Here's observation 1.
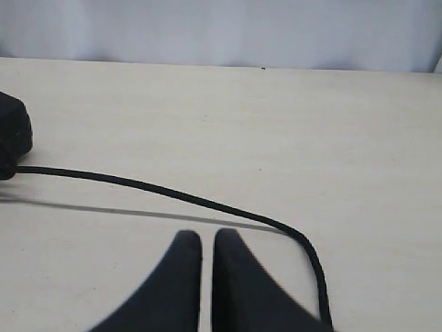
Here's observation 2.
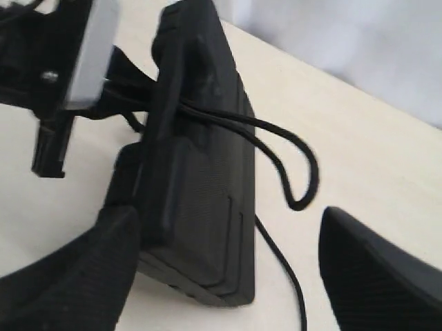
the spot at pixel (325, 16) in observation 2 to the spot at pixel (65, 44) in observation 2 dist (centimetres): 52.1
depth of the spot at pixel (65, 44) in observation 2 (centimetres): 20.6
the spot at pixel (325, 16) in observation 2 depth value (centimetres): 60.9
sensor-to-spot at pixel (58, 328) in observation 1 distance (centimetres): 30.8
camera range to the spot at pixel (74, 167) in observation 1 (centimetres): 46.1
